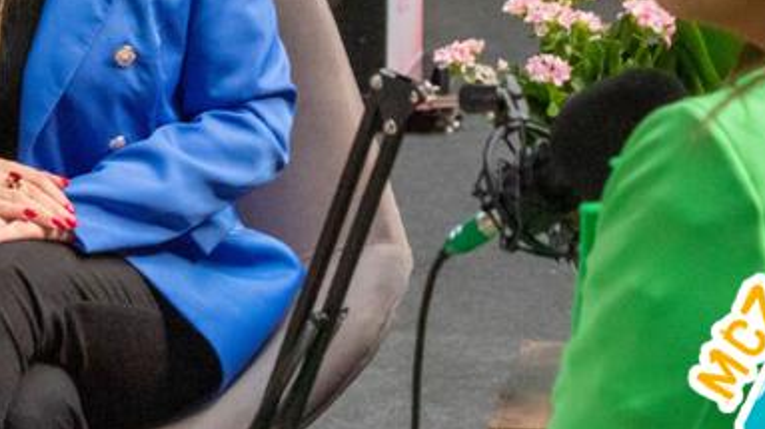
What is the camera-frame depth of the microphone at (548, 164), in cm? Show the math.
Edges: (441, 255), (683, 83)
Actual size across the line of sight ≈ 22.6 cm
Apparent size = √((683 - 441)² + (255 - 83)²) = 297 px
Focal length ≈ 2690 px
Distance from the camera = focal length × actual size / apparent size = 2690 × 22.6 / 297 = 204.7 cm
